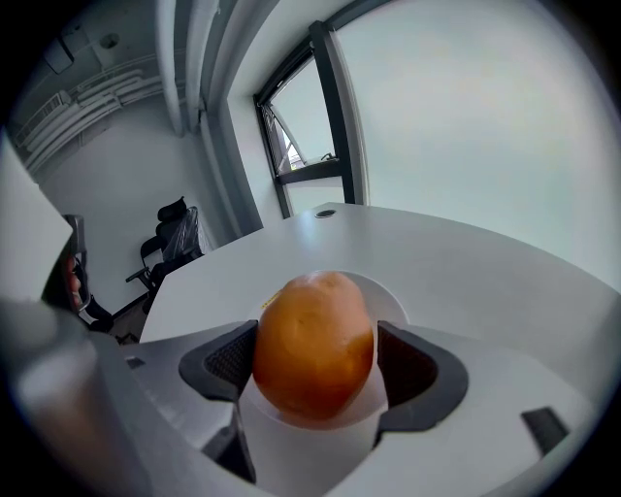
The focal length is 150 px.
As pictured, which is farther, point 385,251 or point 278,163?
point 278,163

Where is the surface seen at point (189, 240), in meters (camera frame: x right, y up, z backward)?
(-1.047, 0.061, -1.046)

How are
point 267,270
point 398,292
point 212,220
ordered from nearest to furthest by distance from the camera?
point 398,292 < point 267,270 < point 212,220

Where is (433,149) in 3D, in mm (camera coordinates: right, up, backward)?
(492, 395, -426)

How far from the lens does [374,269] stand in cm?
18.6

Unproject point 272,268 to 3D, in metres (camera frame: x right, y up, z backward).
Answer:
(-0.067, -0.036, -0.244)

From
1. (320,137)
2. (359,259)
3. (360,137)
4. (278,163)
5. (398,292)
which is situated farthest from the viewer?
(278,163)

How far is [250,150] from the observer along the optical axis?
45.45 inches

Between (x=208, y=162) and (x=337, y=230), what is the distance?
2.354m

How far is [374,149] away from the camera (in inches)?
24.90

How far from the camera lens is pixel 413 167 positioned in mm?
528

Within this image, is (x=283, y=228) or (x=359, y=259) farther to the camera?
(x=283, y=228)

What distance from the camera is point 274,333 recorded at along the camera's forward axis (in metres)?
0.066

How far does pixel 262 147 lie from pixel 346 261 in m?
1.479

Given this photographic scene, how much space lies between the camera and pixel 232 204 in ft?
5.739

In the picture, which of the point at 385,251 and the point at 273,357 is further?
the point at 385,251

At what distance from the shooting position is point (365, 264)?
0.656 ft

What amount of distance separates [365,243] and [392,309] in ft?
0.463

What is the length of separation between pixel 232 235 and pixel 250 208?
0.883 meters

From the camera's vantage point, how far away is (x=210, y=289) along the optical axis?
8.83 inches

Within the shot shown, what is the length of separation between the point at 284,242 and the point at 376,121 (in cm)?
72.8

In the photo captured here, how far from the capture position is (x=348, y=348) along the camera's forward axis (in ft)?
0.203

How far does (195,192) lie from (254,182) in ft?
3.968
